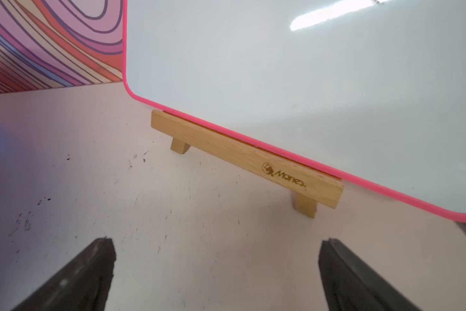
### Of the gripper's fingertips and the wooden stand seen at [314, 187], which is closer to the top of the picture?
the wooden stand seen at [314, 187]

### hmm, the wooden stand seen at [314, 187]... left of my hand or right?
right

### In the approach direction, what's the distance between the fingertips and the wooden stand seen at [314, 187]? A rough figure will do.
around 7 cm

